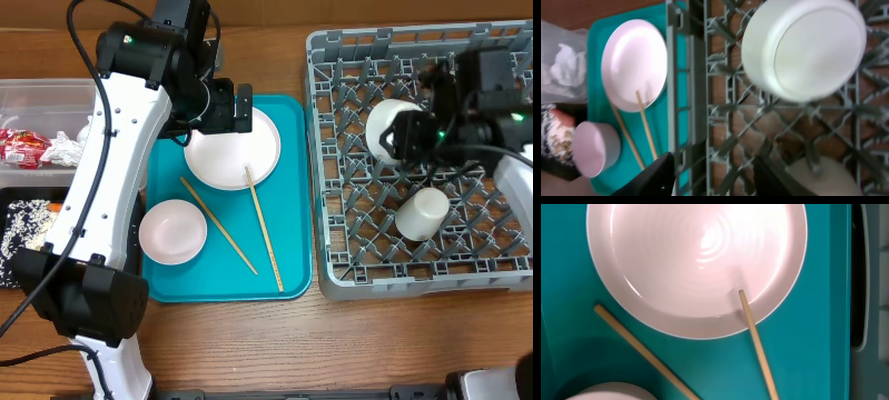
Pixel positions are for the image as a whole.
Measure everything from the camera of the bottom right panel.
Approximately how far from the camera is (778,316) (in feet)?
1.014

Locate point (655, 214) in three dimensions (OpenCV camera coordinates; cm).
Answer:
(-5.0, -7.5, 28.0)

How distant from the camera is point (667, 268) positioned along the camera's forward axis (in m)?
0.289

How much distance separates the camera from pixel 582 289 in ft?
0.949

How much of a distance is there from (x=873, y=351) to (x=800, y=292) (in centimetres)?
9.1

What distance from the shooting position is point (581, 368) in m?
0.300

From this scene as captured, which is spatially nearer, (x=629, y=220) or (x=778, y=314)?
(x=629, y=220)

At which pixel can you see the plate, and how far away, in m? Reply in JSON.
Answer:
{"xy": [698, 235], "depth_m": 0.287}

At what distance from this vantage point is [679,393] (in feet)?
1.024

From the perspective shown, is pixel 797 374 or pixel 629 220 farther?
pixel 797 374

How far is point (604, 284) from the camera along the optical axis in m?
0.269

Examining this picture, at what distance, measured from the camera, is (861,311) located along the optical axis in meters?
0.292

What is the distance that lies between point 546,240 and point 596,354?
0.350 feet

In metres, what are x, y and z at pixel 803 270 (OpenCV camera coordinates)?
(0.090, -0.032, 0.303)

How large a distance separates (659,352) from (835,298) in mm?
184

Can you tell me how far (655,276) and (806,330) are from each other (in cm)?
16.0

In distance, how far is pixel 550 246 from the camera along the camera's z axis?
0.282 m
